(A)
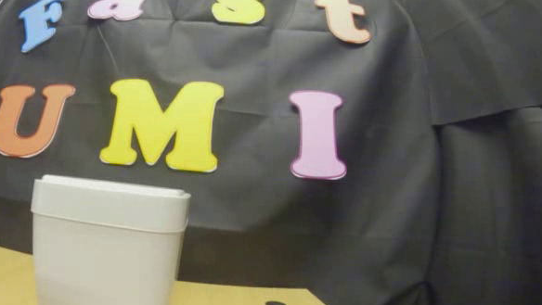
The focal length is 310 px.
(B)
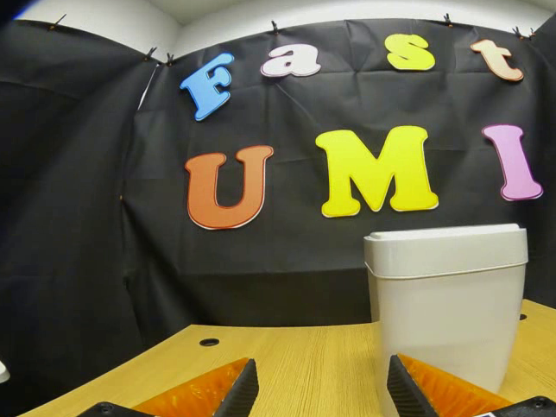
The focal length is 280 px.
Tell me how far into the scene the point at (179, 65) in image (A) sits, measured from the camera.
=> Approximately 0.902 metres.
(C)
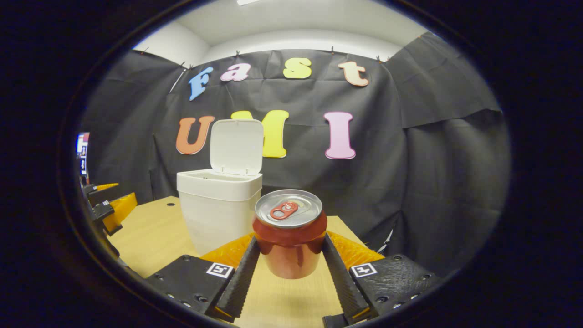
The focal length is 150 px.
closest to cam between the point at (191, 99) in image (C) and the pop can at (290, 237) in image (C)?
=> The pop can at (290, 237) in image (C) is closer to the camera.
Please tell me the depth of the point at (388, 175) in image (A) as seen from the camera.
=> That's 0.891 metres.
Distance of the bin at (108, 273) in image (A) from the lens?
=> Looks like 0.274 metres.
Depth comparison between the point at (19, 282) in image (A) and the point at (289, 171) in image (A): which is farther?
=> The point at (289, 171) in image (A) is farther.
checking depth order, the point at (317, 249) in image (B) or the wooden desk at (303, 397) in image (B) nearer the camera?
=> The wooden desk at (303, 397) in image (B) is the nearer one.
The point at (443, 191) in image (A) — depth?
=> 0.851 metres.
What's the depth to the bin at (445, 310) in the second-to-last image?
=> About 0.215 metres.
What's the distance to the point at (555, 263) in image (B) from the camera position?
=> The camera is 0.502 metres from the point at (555, 263) in image (B).
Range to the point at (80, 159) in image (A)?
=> Approximately 0.761 metres.
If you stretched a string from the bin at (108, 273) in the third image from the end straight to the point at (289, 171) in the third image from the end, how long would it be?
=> Roughly 0.636 metres.
